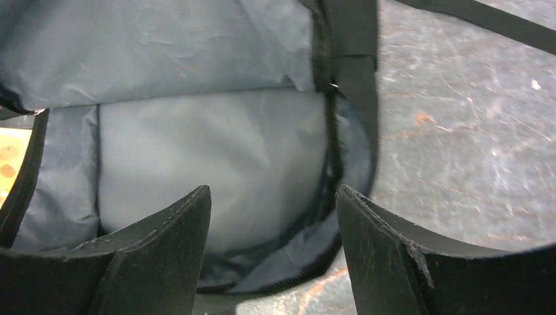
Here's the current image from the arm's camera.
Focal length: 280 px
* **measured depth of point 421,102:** 29cm
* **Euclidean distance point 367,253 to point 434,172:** 22cm
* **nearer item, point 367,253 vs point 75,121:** Point 367,253
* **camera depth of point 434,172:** 28cm
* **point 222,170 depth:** 26cm
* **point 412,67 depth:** 29cm
